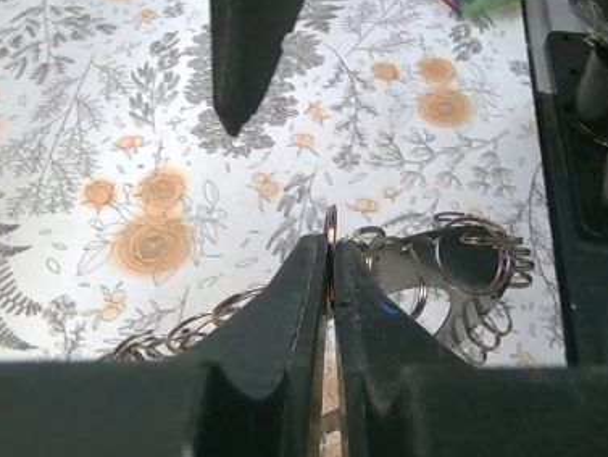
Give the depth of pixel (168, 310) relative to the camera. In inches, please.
13.9 in
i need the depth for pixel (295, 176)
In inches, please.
16.0 in
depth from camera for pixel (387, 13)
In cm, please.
50.9 cm
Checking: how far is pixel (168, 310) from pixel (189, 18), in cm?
26.7 cm
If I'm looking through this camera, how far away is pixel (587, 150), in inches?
16.0 in
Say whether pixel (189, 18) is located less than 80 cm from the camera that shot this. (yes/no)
Yes
